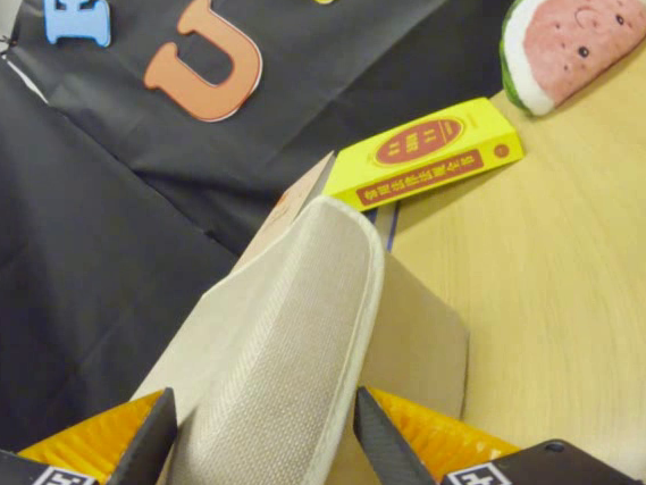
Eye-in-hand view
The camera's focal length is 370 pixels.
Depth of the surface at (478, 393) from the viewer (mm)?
approximately 221mm
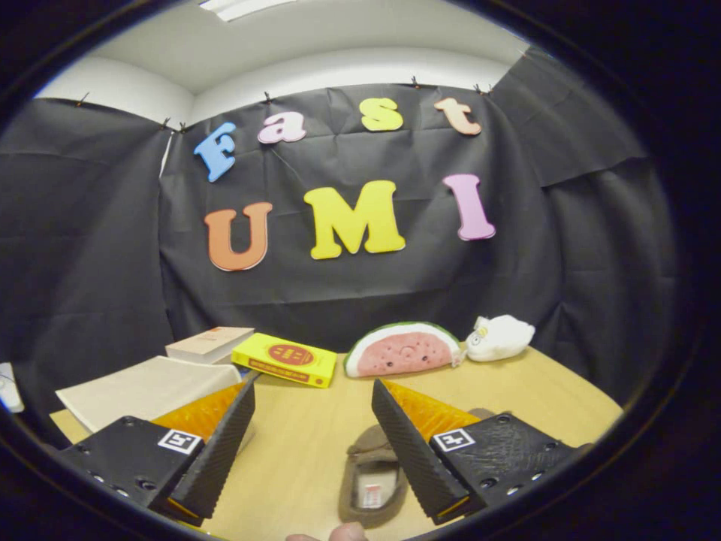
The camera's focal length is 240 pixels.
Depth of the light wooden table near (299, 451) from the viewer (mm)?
approximately 266mm
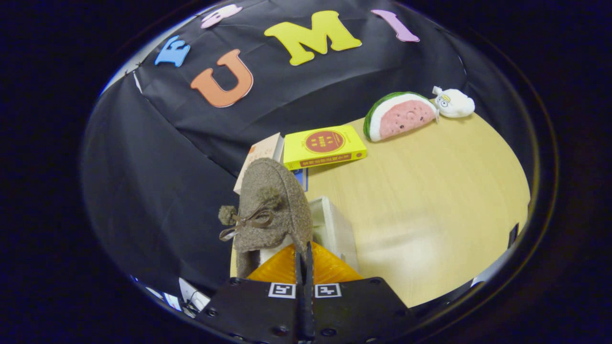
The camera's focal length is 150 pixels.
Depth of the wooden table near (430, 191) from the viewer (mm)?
approximately 303mm
